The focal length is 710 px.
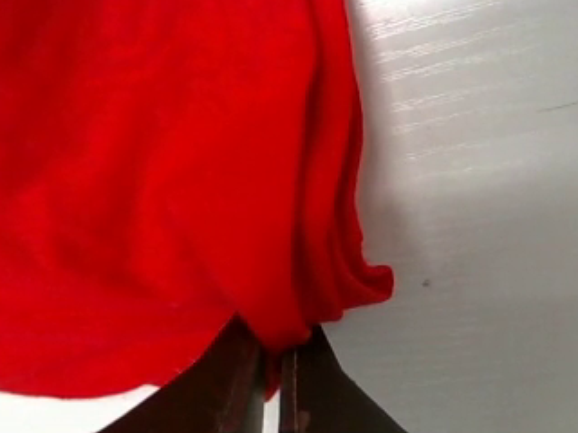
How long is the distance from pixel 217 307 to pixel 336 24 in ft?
0.199

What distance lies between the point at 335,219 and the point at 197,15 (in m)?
0.043

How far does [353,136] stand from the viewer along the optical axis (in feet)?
0.406

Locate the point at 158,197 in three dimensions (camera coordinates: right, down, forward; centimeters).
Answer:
(-2.5, -0.4, 13.8)

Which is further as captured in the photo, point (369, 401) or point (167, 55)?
point (167, 55)

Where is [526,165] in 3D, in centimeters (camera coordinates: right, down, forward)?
(4.1, -0.9, 12.1)

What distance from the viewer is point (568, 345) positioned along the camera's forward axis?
13.4cm

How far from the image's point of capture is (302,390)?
0.324ft

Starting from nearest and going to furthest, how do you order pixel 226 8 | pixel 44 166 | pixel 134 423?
pixel 134 423 → pixel 226 8 → pixel 44 166

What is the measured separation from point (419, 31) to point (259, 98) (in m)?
0.029

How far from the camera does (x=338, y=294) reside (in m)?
0.135

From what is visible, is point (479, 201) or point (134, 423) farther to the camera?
point (479, 201)

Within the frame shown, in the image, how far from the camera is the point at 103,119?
13.6 centimetres

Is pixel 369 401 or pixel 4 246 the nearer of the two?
pixel 369 401

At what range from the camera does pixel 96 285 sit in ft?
0.495

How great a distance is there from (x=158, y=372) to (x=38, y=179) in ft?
0.162

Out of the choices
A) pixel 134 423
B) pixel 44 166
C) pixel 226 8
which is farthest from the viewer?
pixel 44 166

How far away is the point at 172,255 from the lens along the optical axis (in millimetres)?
140

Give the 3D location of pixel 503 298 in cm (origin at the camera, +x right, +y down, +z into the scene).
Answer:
(4.1, 1.6, 13.3)

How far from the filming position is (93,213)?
14.4cm

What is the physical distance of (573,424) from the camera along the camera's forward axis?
141 mm

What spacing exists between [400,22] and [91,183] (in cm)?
6.7

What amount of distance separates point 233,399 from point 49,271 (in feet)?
0.237
